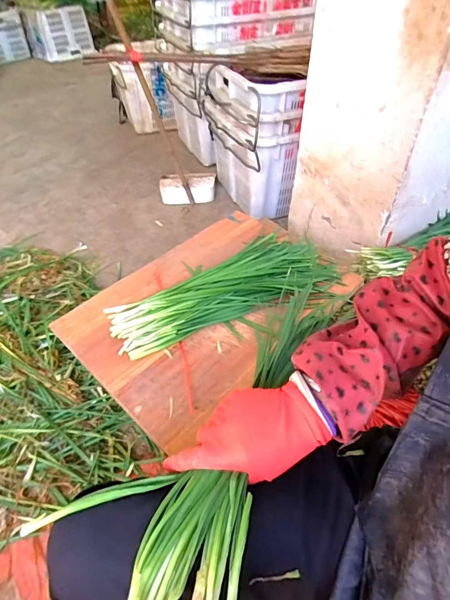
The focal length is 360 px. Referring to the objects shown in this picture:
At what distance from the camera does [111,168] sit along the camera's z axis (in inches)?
64.06

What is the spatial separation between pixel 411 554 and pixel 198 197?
52.29 inches

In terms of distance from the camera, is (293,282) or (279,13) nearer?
(293,282)

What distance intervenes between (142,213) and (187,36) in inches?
24.24

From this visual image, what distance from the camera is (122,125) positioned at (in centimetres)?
186.8

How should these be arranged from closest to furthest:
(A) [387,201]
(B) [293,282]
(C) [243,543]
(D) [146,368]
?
1. (C) [243,543]
2. (D) [146,368]
3. (B) [293,282]
4. (A) [387,201]

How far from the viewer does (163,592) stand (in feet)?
0.955

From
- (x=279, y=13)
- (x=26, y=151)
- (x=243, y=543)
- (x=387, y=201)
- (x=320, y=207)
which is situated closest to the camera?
(x=243, y=543)

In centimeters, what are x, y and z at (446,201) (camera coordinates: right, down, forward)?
(60.4, -27.0, 99.4)

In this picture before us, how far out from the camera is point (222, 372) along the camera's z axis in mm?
631

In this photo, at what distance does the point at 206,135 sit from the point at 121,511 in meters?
1.388

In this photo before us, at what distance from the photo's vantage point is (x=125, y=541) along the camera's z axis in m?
0.331

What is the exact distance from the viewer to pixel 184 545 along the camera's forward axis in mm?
314

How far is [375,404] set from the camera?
1.108 feet

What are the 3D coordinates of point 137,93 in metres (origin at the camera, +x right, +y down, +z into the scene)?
(-0.384, -0.913, 1.608)

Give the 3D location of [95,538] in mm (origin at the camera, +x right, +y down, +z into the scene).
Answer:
(-116, 215, 328)

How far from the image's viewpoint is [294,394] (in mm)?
359

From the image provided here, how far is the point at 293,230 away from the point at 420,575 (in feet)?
3.711

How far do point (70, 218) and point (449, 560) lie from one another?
1.437 metres

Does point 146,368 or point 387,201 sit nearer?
point 146,368

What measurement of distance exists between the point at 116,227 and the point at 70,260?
0.724ft

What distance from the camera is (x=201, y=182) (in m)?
1.413

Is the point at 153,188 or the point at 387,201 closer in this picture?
the point at 387,201
